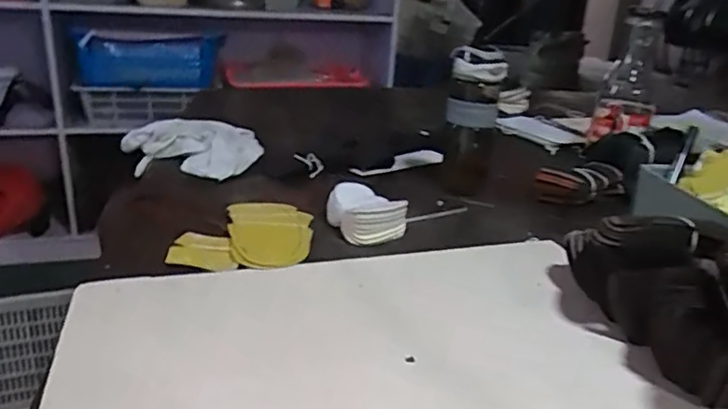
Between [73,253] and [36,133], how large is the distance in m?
0.453

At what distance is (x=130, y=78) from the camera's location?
7.107 feet

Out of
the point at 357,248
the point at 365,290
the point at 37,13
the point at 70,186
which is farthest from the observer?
the point at 70,186

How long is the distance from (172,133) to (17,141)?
4.515ft

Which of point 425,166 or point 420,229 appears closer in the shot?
point 420,229

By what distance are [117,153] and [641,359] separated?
6.135ft

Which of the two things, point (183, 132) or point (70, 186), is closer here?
point (183, 132)

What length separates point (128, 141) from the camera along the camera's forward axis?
3.810 ft

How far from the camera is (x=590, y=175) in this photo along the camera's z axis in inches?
39.08

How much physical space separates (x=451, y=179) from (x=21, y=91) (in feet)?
6.290

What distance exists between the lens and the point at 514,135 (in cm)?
140.2

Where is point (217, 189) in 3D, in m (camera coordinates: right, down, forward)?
(-0.223, -0.024, 0.915)

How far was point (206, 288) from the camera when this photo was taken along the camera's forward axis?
64.9 cm

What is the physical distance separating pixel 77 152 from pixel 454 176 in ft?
5.255

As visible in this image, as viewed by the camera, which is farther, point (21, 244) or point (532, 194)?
point (21, 244)

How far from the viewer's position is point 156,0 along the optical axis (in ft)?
6.805

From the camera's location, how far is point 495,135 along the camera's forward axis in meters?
1.367

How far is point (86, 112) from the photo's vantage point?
2.139 m

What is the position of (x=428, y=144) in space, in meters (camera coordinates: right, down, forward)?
(0.135, -0.125, 1.246)

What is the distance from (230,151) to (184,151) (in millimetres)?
91

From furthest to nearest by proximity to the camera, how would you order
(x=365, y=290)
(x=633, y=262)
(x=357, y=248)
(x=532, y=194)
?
(x=532, y=194)
(x=357, y=248)
(x=365, y=290)
(x=633, y=262)

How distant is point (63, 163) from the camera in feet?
7.219

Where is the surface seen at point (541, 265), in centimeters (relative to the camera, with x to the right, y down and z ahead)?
(22.2, 7.6, 74.8)
